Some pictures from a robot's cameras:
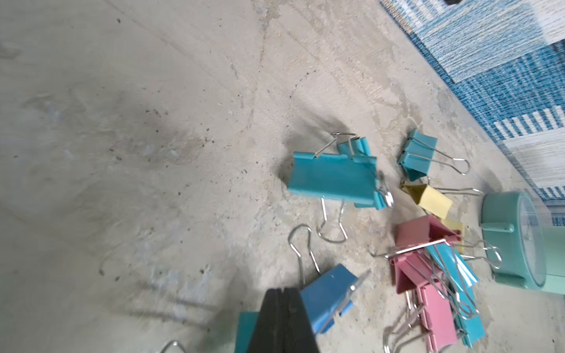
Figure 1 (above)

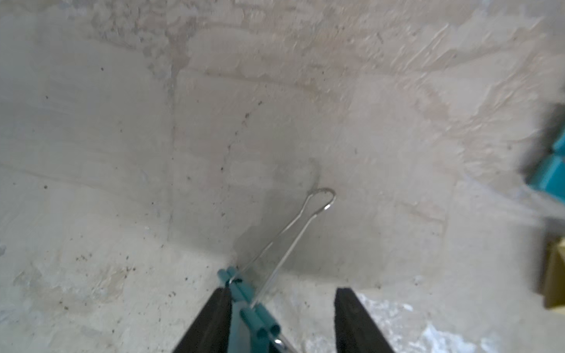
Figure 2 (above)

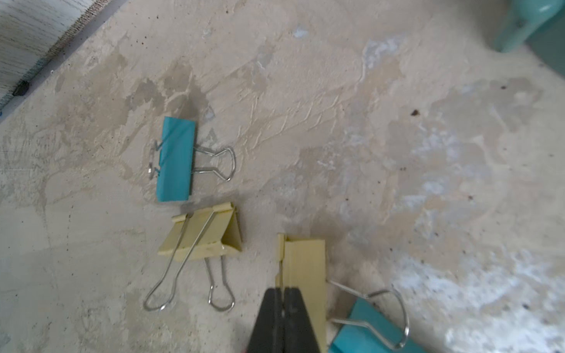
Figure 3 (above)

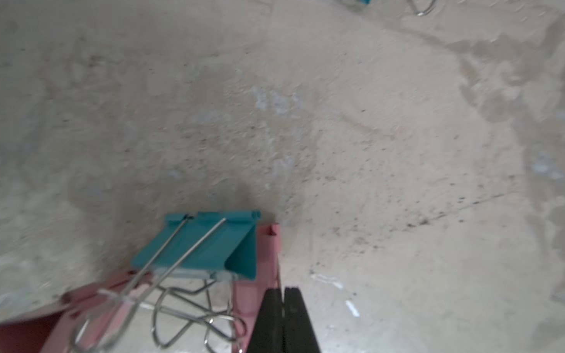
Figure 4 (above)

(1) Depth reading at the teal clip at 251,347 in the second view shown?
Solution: The camera is 7.6 centimeters from the teal clip at 251,347 in the second view shown.
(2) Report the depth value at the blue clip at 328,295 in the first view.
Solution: The depth is 16.2 centimeters.
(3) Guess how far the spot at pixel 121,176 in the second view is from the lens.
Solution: Roughly 14.0 centimeters.
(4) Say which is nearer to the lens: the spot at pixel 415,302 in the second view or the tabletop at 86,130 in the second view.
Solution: The spot at pixel 415,302 in the second view, by the look of it.
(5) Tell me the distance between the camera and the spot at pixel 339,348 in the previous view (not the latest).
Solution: Its depth is about 12.2 centimeters.
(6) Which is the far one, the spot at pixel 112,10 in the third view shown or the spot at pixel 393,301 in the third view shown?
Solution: Farther: the spot at pixel 112,10 in the third view shown
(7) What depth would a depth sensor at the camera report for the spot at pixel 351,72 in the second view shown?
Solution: Maybe 12.1 centimeters.
